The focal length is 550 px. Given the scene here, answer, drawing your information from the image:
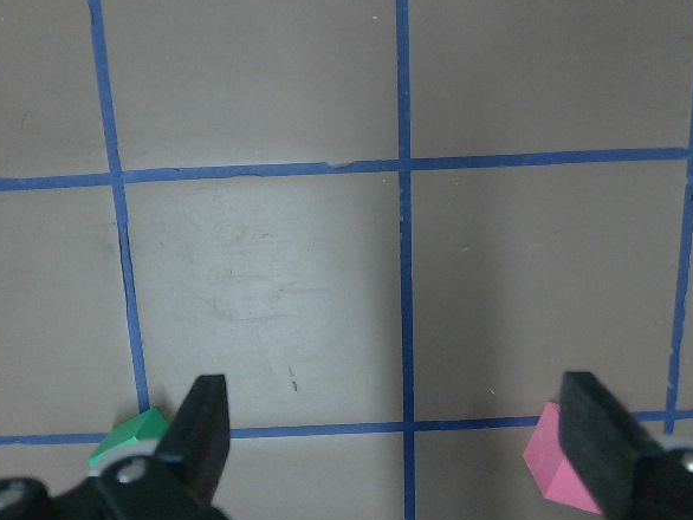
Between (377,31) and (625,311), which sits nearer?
(377,31)

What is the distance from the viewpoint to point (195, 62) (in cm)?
43.4

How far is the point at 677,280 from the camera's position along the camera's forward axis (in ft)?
1.548

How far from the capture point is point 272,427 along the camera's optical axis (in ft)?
1.655

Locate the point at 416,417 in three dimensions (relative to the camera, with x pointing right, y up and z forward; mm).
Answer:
(64, -143, 501)

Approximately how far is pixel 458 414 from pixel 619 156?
0.261m

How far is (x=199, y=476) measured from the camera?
118 mm

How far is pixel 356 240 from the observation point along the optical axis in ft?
1.528

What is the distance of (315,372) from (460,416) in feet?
0.451

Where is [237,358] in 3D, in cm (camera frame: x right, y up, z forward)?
(-9.6, -8.7, 49.0)

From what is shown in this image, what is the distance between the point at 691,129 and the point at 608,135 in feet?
0.222

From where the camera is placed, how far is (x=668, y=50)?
1.410ft

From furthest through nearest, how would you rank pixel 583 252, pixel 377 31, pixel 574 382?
pixel 583 252
pixel 377 31
pixel 574 382

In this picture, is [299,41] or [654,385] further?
[654,385]

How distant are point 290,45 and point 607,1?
24.9 cm

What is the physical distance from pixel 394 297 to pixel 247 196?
150mm

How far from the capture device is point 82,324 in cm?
48.3

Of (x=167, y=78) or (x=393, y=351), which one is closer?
(x=167, y=78)

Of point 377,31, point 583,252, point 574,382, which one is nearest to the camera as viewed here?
point 574,382

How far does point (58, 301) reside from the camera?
47.9 cm

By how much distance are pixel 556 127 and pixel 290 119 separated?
0.215 meters

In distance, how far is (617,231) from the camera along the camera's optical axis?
463 millimetres

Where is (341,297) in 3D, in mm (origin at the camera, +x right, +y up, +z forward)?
(-5, -32, 477)
